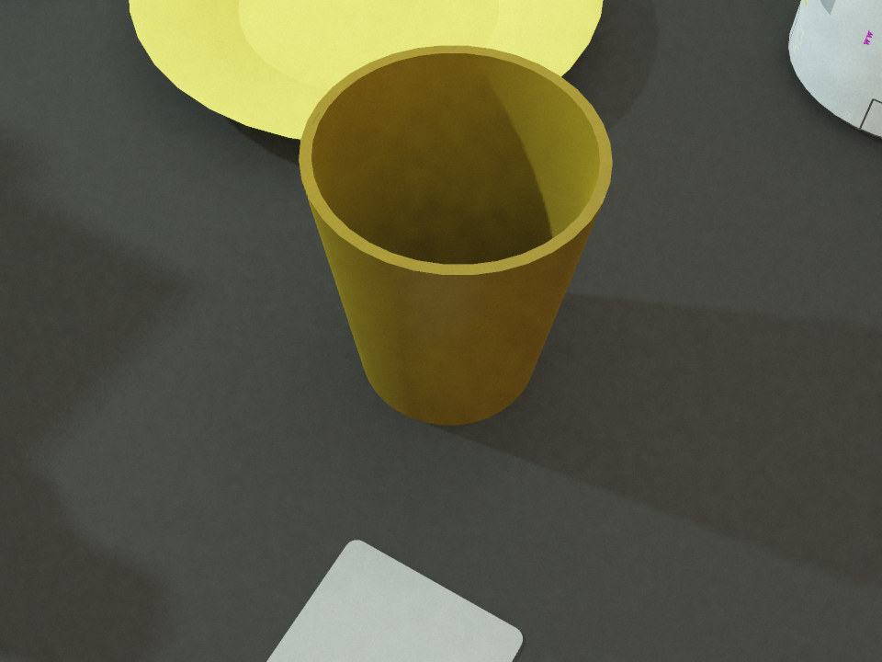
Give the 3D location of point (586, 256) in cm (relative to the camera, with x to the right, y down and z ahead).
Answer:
(4.7, -2.4, 36.6)

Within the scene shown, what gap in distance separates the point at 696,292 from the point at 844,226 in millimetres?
60

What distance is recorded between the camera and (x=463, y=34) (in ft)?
1.381

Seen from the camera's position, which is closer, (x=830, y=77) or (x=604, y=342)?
(x=604, y=342)

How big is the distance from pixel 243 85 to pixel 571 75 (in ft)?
0.391

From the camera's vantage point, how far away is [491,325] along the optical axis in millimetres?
276

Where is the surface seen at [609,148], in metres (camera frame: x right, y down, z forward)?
(0.041, -0.044, 0.275)

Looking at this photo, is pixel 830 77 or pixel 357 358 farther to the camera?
pixel 830 77

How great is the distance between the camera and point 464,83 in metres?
0.300

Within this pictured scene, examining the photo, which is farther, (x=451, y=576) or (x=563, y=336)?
(x=563, y=336)

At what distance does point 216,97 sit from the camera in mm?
382

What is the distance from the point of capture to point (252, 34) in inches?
16.50

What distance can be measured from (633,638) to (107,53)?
281mm

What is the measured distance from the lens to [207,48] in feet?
1.324

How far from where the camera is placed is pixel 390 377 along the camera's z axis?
0.312 m

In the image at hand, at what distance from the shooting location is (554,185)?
1.001 feet

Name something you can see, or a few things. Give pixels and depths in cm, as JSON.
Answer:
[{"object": "cup", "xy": [453, 198], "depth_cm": 33.0}]

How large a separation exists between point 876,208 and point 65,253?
26.9 centimetres
